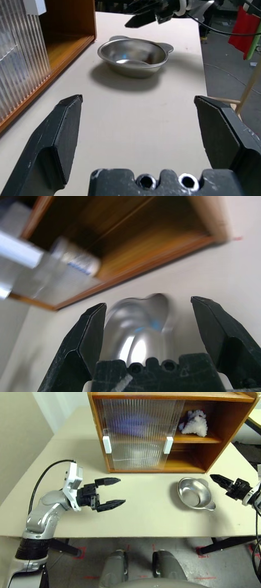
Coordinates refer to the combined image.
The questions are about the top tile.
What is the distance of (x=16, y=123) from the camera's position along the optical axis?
0.937 feet

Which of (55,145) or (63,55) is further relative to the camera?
(63,55)

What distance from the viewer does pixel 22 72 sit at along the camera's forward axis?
28.7 centimetres

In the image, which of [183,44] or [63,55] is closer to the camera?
[63,55]

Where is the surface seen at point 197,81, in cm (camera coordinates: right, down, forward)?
(13.0, -3.3, 38.7)

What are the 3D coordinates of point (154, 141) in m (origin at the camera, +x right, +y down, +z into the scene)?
(0.032, 0.058, 0.266)

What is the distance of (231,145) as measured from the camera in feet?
0.24

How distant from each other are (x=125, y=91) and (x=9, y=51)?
18.8 cm

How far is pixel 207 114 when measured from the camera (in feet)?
0.32

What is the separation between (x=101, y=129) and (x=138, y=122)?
5.6 centimetres

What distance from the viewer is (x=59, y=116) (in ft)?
0.26

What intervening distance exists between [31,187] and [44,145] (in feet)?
0.04

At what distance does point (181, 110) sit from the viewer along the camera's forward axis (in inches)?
12.56

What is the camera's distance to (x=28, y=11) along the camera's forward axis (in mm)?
270

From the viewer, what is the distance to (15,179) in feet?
0.20

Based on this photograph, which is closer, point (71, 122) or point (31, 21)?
point (71, 122)

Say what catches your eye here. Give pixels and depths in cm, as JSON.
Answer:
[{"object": "steel bowl", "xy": [133, 55], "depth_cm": 44.4}]
